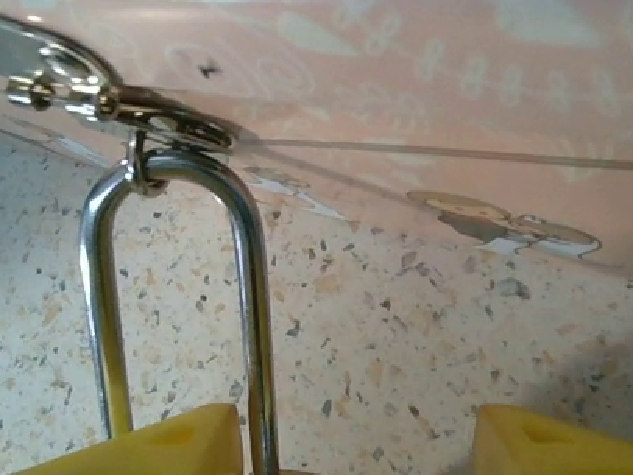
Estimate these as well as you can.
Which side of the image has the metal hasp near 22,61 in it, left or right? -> left
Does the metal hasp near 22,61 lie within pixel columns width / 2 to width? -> no
